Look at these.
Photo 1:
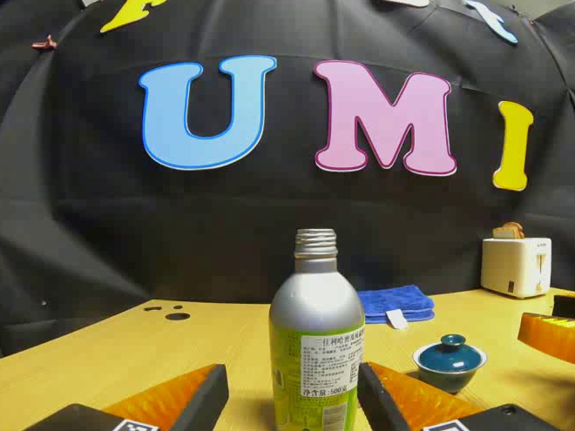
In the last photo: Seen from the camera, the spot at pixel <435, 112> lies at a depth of 608 millimetres.
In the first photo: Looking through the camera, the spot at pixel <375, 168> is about 611 millimetres away.
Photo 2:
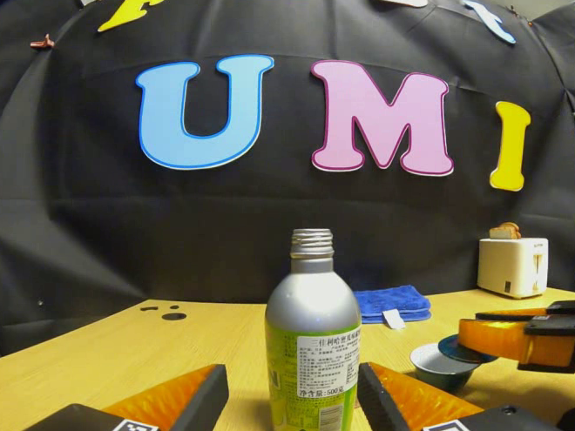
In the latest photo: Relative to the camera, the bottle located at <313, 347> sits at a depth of 142 millimetres.
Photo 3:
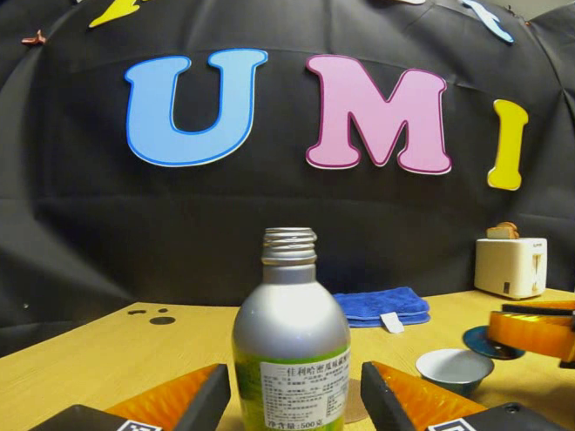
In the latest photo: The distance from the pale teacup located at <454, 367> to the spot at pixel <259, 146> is 528 millimetres.
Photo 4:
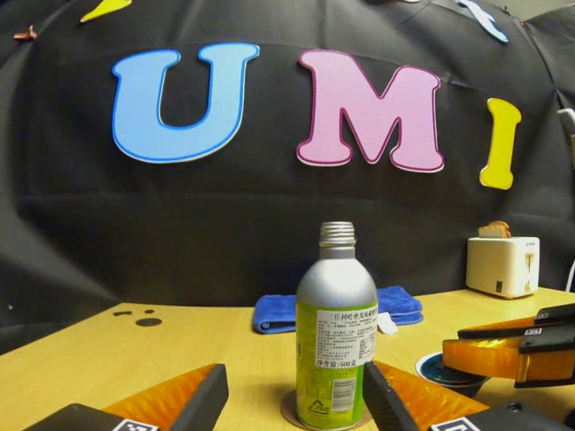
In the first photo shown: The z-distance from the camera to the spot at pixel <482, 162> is 643 millimetres.
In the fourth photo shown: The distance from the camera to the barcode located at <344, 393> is 169 millimetres.
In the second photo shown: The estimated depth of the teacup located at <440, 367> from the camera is 206 millimetres.
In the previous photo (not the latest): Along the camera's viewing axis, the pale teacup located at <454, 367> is 191 millimetres out.
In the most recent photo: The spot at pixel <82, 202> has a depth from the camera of 484 millimetres.
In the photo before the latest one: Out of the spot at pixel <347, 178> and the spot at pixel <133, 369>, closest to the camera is the spot at pixel <133, 369>.
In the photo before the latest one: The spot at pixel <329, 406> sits 108 millimetres from the camera.
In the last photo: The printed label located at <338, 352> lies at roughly 172 millimetres from the camera.
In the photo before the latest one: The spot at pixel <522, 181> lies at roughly 677 millimetres from the camera.
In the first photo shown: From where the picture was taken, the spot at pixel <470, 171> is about 642 millimetres away.
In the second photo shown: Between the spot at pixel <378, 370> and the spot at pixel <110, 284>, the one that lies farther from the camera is the spot at pixel <110, 284>.
